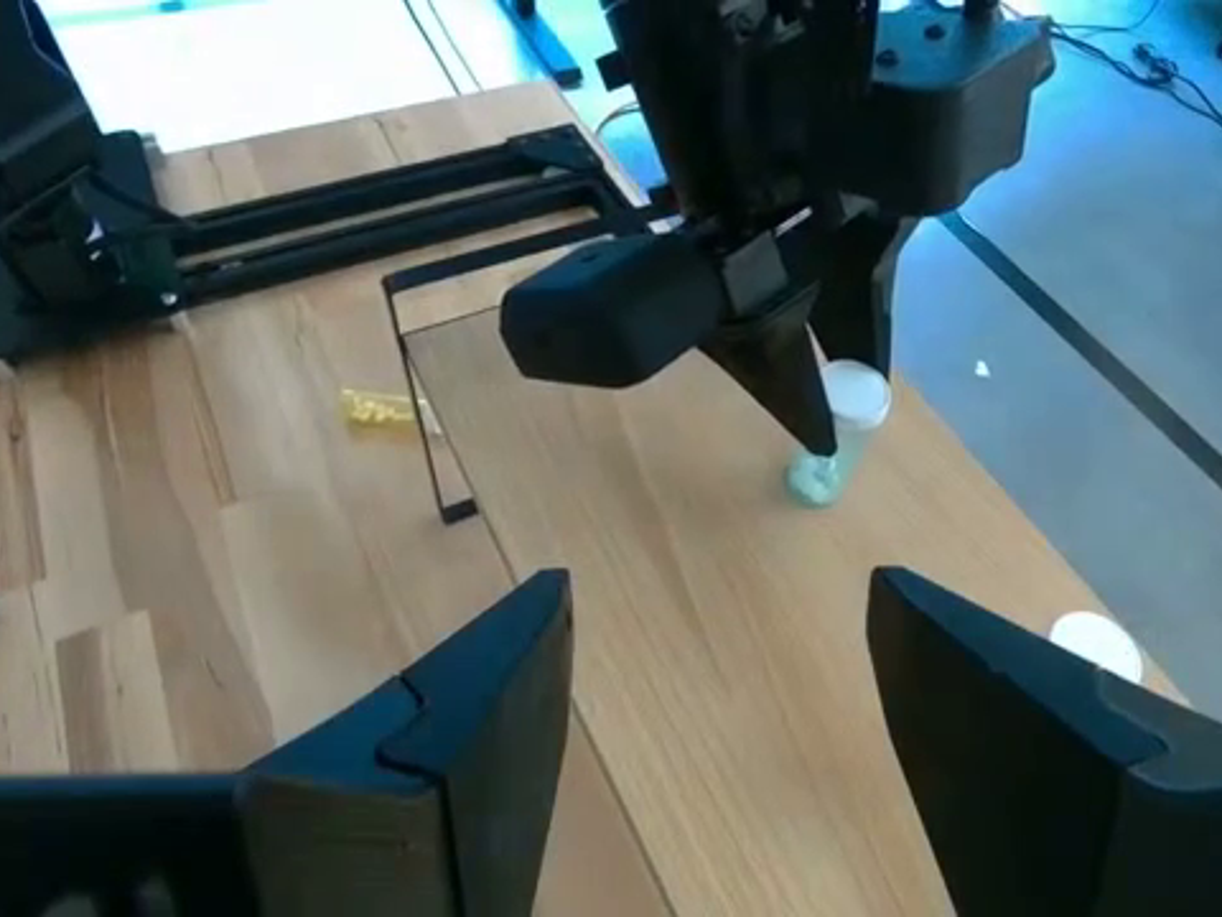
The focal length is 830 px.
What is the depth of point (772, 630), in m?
0.300
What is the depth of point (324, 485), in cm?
48.7
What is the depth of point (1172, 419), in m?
1.740
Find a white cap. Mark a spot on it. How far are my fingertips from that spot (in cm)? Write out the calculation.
Where the fingertips would meet: pixel (734, 602), depth: about 10.9 cm
White cap: pixel (856, 385), depth: about 29.0 cm
Forward = object depth - fingertip depth = 29.0 - 10.9 = 18.1 cm
Right of the fingertips: about 6.1 cm
Down from the fingertips: about -4.5 cm
Distance = sqrt(forward^2 + right^2 + down^2) = sqrt(18.1^2 + 6.1^2 + (-4.5)^2) = 19.6 cm
